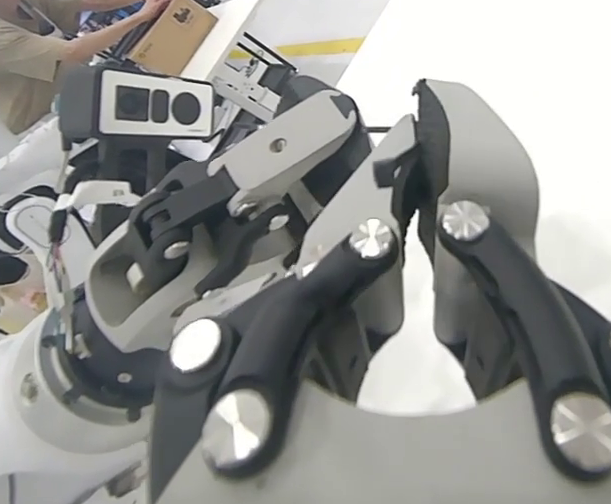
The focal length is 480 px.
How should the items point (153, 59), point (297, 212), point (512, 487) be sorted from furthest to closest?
point (153, 59), point (297, 212), point (512, 487)

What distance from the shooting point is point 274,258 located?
194 mm

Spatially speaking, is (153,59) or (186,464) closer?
(186,464)

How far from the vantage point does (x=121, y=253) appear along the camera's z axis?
0.21m

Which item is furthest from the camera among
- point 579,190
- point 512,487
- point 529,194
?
point 579,190

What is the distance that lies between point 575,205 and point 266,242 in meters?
0.20

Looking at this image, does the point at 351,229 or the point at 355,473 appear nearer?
the point at 355,473

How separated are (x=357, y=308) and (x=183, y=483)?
0.111 ft

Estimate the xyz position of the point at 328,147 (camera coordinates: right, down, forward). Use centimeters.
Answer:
(0.9, -3.8, 16.5)

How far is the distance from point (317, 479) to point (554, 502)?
2.9 centimetres

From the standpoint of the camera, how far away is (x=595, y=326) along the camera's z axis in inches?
2.88

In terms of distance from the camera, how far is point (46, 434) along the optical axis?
0.903 ft

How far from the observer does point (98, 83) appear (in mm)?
236

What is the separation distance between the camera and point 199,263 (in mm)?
194

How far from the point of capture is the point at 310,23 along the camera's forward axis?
2.51 metres

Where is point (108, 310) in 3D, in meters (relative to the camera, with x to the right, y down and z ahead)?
(-0.071, 0.018, 0.209)

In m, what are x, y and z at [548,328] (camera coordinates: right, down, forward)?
(0.038, 0.012, 0.069)

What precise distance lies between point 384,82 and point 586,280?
0.35 meters

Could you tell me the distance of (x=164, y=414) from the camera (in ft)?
0.26

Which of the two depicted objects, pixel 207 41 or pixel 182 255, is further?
pixel 207 41

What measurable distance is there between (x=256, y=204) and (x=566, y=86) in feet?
0.88

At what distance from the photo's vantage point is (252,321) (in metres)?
0.09
